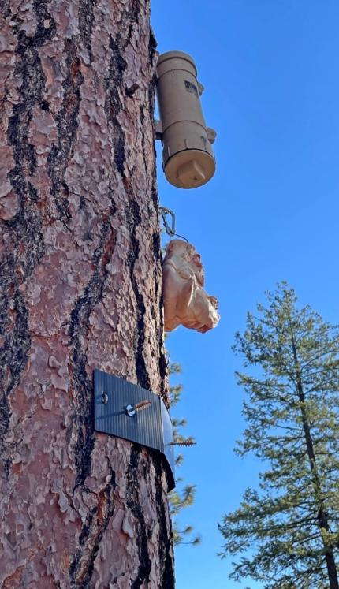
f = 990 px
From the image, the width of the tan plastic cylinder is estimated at 0.10 m.
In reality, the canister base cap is 0.12 m wide.
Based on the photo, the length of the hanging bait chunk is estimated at 0.19 m.
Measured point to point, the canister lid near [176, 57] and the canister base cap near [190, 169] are 0.28 m apart.
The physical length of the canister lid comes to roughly 0.08 m.
